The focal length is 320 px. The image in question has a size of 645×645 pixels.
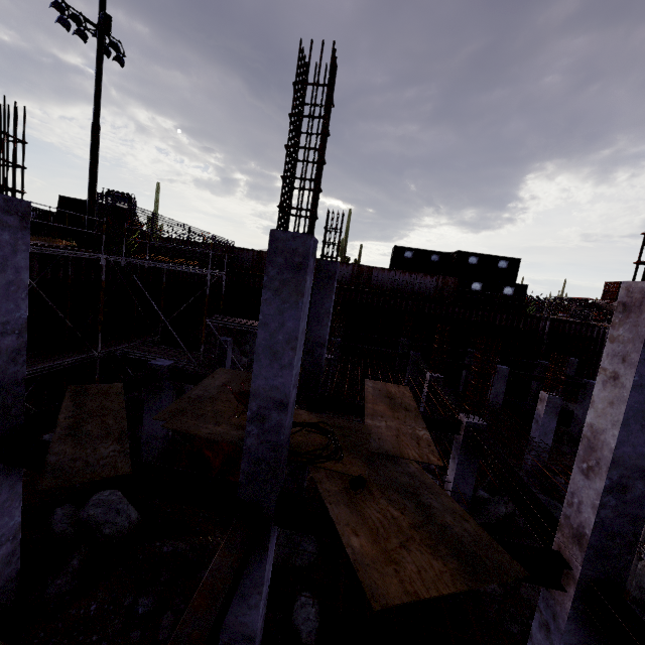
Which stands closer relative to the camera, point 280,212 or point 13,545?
point 280,212

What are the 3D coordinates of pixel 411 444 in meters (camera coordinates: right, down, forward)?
(2.11, 2.90, 7.64)

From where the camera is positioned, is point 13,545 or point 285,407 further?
point 13,545

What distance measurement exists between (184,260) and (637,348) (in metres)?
23.4

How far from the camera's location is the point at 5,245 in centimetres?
523

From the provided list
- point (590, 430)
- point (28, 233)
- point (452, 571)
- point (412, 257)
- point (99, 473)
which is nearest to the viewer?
point (452, 571)

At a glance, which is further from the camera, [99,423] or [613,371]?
[99,423]

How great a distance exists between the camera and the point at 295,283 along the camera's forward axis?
4.53 metres

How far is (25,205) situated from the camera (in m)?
5.44

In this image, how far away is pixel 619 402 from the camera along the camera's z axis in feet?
14.1

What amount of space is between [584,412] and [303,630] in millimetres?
19249

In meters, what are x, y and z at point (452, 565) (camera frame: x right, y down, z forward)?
(1.75, 3.28, 4.35)

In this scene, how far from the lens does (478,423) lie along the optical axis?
30.8ft

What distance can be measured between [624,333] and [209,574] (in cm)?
615

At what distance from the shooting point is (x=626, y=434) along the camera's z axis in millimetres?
4230

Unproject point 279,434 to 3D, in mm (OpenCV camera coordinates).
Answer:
(-638, 1673, 4801)

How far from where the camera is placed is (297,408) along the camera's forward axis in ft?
29.1

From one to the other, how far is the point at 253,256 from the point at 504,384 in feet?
79.5

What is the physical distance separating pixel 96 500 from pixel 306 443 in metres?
6.33

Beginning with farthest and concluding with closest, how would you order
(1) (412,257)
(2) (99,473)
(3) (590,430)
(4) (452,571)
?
(1) (412,257) > (2) (99,473) > (3) (590,430) > (4) (452,571)

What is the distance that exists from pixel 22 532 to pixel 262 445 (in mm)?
7837

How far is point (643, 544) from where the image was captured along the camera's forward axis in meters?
6.52

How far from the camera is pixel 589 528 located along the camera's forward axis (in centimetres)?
447
